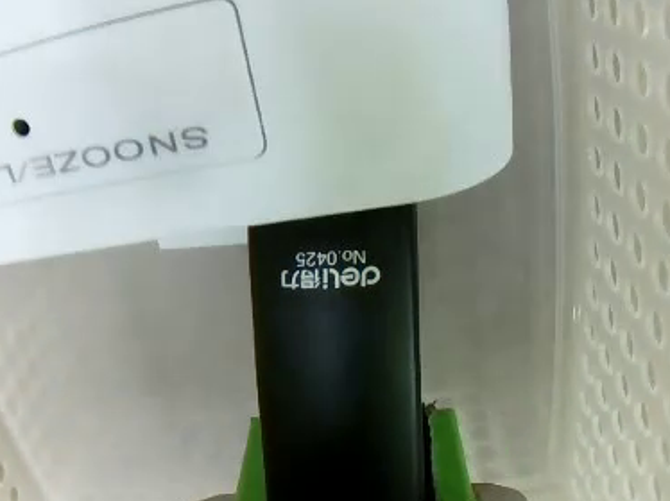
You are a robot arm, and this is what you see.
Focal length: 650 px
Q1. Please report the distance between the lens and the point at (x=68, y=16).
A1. About 7.6 cm from the camera.

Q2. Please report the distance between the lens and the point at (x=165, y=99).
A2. About 8.2 cm from the camera.

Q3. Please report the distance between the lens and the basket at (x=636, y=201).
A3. About 12.5 cm from the camera.

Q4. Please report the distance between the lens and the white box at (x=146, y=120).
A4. About 8.3 cm from the camera.

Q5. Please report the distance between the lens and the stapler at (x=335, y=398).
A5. About 10.3 cm from the camera.

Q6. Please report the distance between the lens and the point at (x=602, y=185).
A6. About 13.8 cm from the camera.

